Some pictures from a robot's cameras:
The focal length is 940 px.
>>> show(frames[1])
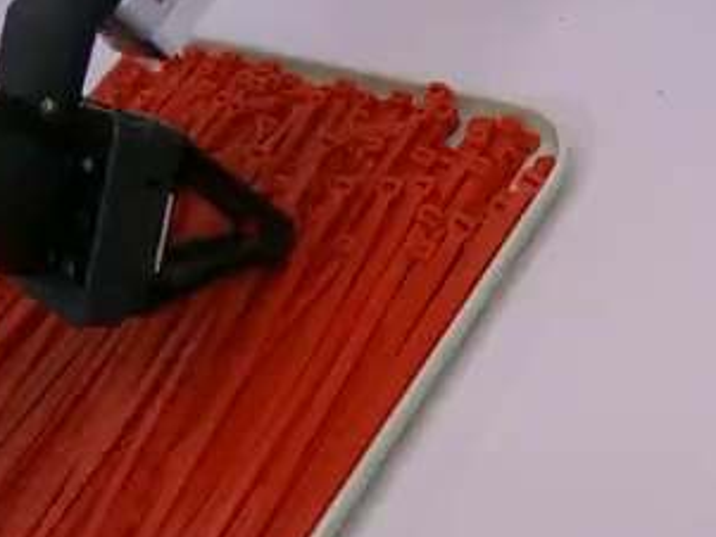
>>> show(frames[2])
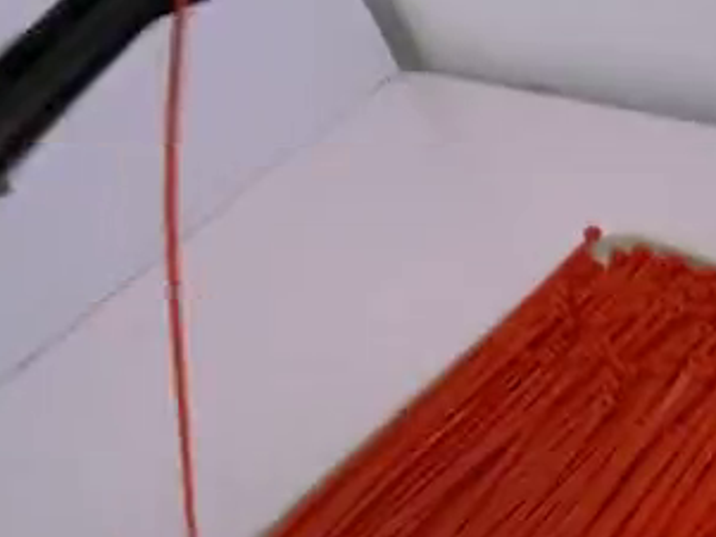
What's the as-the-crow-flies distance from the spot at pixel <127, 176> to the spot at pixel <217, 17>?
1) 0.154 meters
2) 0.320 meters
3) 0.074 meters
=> 1
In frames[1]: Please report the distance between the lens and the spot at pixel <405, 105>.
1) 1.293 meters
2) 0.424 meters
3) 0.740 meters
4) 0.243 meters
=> 2
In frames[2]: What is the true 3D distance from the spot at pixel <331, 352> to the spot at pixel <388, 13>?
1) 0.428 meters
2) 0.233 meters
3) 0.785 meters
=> 1
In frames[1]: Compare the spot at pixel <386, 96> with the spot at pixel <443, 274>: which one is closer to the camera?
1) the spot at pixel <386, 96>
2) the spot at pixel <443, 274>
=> 2
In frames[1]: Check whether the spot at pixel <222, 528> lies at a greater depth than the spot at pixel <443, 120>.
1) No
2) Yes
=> 1
